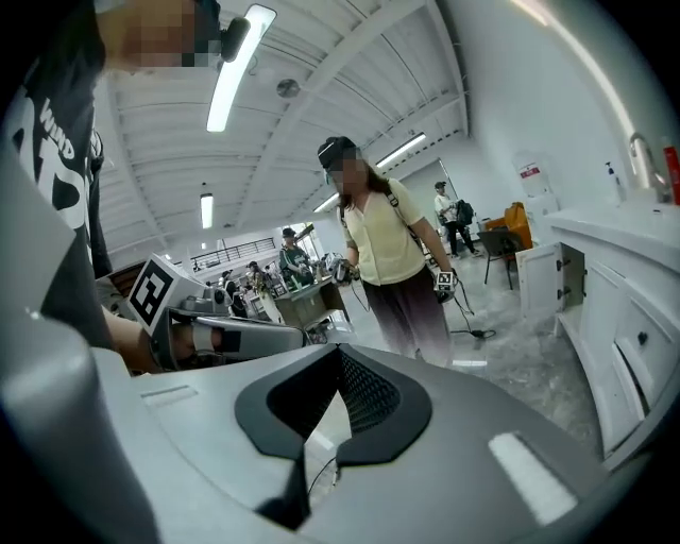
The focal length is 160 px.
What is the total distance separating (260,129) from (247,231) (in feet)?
9.426

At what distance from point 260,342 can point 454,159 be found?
4953 millimetres

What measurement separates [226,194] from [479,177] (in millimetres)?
5553

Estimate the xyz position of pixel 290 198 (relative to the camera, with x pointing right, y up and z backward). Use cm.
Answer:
(-133.8, 184.4, -381.6)

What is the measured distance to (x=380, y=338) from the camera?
5.300ft

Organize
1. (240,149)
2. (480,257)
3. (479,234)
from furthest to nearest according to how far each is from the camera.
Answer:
(480,257) > (240,149) > (479,234)

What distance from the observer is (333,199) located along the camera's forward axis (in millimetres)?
3967

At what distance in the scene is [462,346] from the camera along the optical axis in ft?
3.238

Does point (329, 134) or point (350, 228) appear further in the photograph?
point (329, 134)

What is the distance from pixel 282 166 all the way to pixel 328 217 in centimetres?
205.8

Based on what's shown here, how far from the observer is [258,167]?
2142 mm

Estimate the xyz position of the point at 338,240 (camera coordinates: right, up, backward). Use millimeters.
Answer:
(-111, 802, -4395)

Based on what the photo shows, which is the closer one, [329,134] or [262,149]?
[262,149]

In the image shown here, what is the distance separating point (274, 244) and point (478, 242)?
18.791 feet

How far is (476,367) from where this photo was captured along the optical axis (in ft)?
2.488

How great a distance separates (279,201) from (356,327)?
11.422 ft

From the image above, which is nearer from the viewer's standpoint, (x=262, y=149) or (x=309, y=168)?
(x=262, y=149)

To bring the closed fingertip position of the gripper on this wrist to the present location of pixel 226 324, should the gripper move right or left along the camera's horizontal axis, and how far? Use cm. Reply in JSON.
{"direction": "left", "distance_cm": 9.6}

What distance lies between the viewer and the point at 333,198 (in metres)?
3.920

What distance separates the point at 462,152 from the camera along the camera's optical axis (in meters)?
2.816

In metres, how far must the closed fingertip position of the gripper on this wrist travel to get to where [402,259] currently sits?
0.673

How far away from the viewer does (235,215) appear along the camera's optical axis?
3354 millimetres

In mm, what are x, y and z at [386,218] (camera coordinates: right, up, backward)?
(196, 228, -681)

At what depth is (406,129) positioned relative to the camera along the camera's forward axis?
2193 millimetres

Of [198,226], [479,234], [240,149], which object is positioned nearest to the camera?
[479,234]

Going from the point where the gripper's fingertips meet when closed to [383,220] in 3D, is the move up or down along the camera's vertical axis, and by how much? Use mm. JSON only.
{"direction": "up", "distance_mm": 272}

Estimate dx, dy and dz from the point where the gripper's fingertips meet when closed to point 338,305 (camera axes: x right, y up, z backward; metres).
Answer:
(-0.054, -0.499, -2.288)
